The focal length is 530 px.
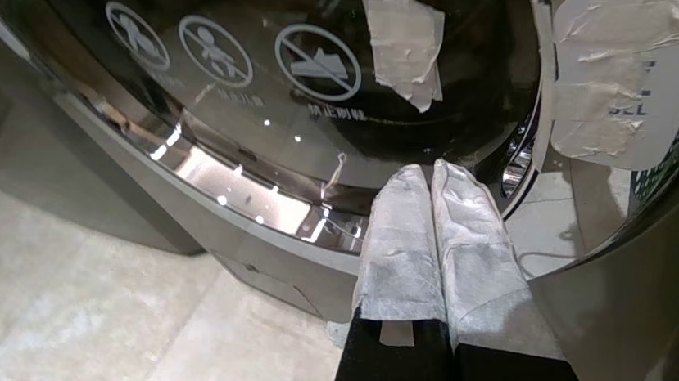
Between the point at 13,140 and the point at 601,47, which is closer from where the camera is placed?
the point at 601,47

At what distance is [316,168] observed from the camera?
1.387 feet

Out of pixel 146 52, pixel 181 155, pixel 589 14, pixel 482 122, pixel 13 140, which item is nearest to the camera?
pixel 589 14

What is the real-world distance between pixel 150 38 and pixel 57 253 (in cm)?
89.6

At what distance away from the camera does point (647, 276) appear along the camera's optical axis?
13.79 inches

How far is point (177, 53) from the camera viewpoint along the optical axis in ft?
1.226

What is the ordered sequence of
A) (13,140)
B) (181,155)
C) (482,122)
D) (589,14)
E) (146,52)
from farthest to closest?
(13,140) → (181,155) → (146,52) → (482,122) → (589,14)

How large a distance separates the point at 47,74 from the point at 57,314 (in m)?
0.700

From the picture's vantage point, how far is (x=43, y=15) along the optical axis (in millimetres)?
422

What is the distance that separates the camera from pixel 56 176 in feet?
2.831

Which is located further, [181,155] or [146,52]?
[181,155]

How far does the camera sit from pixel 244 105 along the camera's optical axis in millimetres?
388

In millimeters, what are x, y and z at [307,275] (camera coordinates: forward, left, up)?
(664, 41, -105)

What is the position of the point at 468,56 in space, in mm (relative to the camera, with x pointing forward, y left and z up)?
(263, -64, 68)

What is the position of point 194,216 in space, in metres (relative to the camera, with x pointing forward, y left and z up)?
(0.686, 0.185, -0.032)

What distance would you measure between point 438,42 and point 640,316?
29.0 centimetres

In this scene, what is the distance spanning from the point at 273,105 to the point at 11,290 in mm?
982

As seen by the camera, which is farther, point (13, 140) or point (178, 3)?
point (13, 140)

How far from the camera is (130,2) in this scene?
35.1cm

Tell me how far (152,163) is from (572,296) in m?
0.411

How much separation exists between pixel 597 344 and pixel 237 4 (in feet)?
1.376

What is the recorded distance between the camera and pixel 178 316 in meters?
0.938

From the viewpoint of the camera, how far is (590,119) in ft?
0.820
